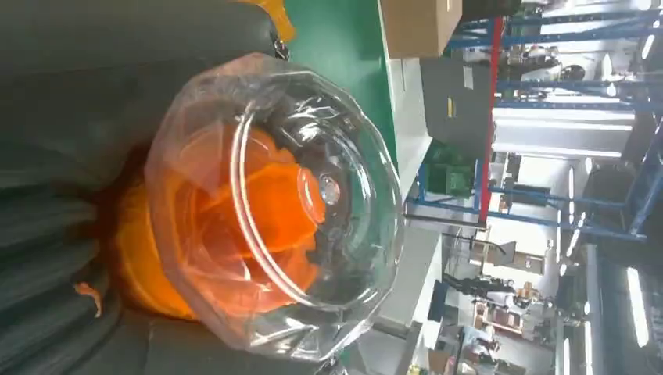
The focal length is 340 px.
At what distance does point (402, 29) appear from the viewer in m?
0.715

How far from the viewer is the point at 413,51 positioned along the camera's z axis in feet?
2.433
